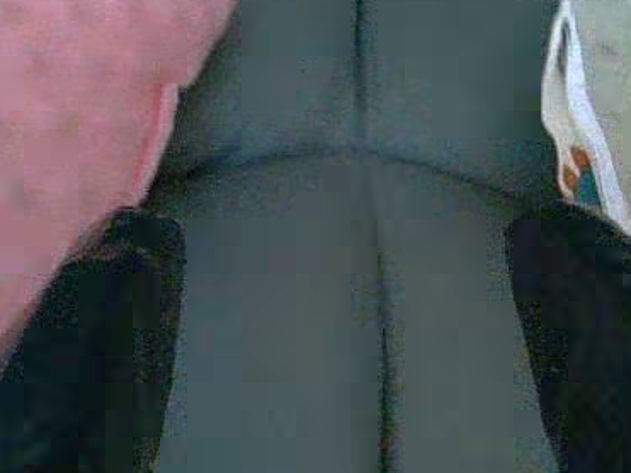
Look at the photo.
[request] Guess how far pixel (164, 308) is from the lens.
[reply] 86 mm.
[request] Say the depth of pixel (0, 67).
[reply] 200 mm.
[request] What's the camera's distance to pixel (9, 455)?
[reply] 56 mm.
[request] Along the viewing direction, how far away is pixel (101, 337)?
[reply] 65 mm.
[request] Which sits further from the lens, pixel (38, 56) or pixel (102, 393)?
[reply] Pixel (38, 56).
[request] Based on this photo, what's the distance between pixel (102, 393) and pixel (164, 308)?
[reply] 23 mm.
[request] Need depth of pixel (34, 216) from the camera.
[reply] 192 mm.
